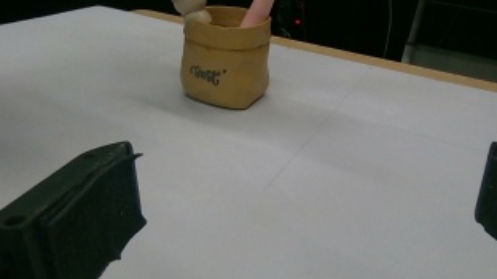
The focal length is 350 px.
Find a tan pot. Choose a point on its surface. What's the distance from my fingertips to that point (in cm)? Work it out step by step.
Where the fingertips would meet: at (305, 170), depth ≈ 11.2 cm
Tan pot: at (225, 50), depth ≈ 29.1 cm
Ahead = object depth - fingertip depth = 29.1 - 11.2 = 17.9 cm
Right of the fingertips ≈ -5.3 cm
Down from the fingertips ≈ -8.8 cm
Straight-line distance = √(ahead² + right² + down²) = √(17.9² + (-5.3)² + (-8.8)²) = 20.6 cm
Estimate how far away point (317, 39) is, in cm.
188.3
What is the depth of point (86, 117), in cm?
29.8
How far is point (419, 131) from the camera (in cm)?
30.7
